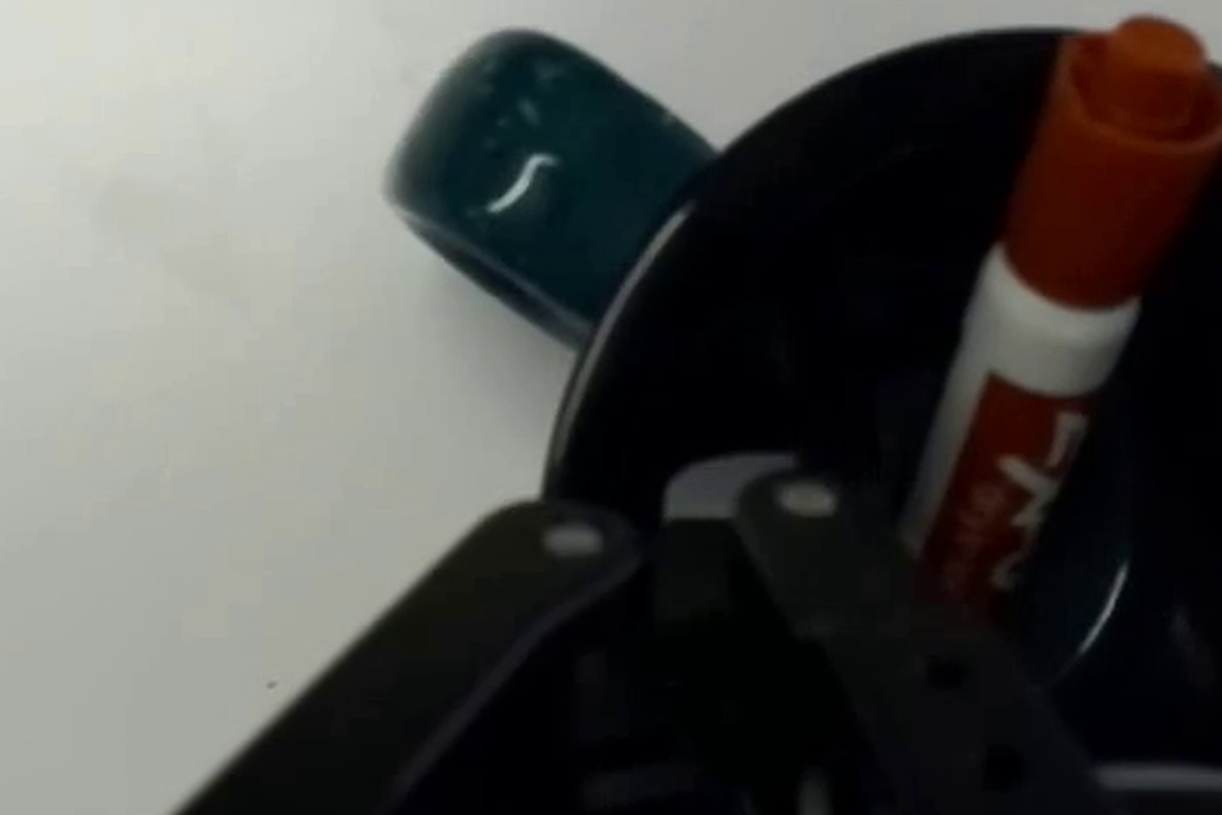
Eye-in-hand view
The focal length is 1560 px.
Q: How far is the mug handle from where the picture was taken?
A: approximately 6.5 inches
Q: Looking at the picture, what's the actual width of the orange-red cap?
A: approximately 0.6 inches
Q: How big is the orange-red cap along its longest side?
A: approximately 1.1 inches
